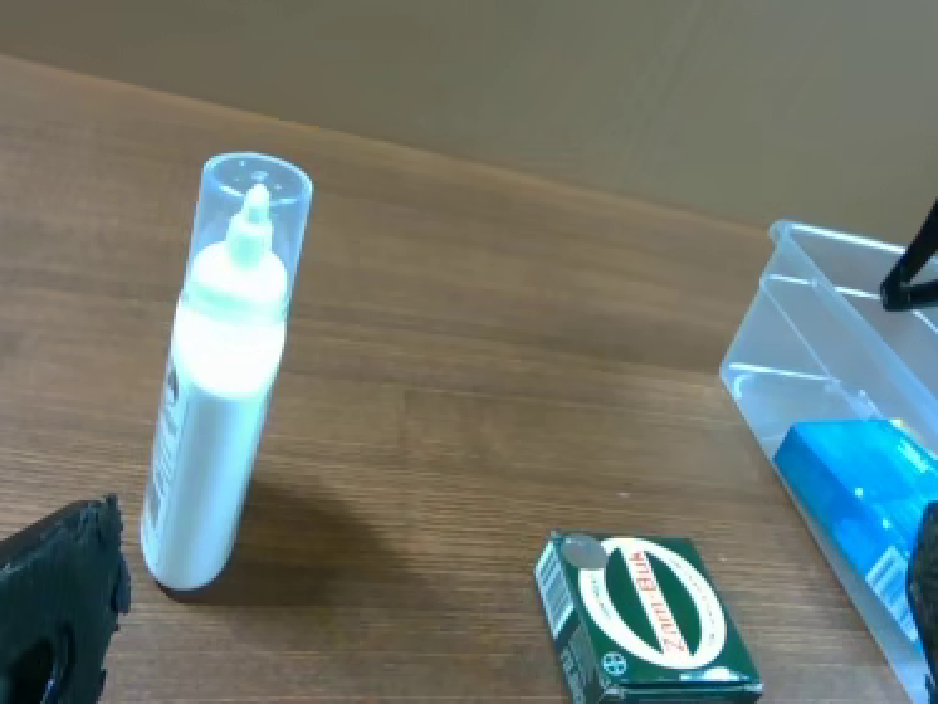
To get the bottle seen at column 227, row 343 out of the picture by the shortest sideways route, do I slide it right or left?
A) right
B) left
B
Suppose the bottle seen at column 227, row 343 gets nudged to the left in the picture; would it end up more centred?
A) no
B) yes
A
